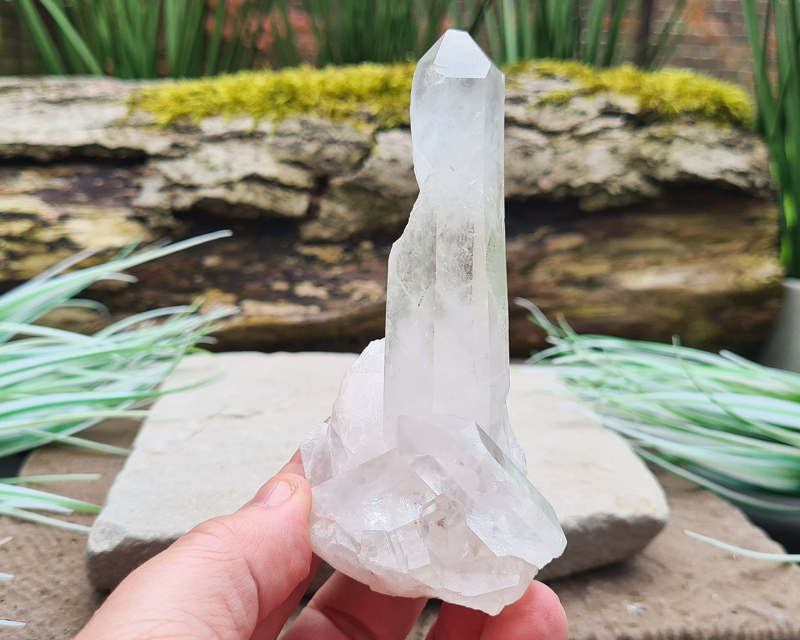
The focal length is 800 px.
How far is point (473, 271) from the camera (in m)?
0.186
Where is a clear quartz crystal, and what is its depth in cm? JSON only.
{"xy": [437, 377], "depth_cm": 18.7}
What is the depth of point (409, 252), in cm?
19.1
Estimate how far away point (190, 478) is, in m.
0.275
